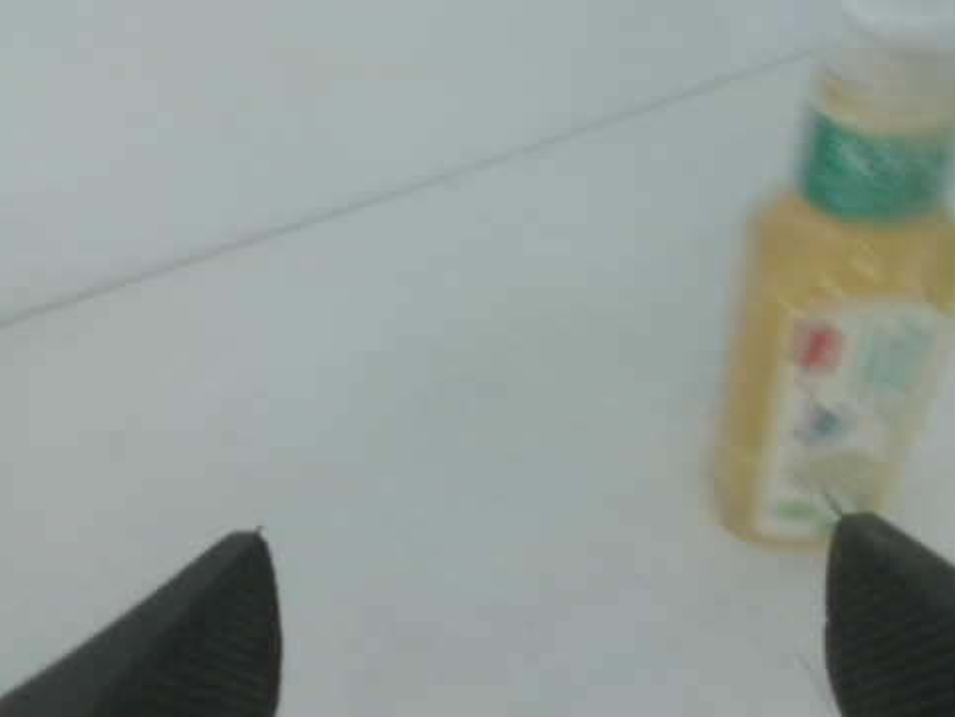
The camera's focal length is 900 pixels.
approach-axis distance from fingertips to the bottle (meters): 0.14
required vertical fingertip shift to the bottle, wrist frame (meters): up: 0.01
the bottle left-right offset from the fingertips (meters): right: 0.09
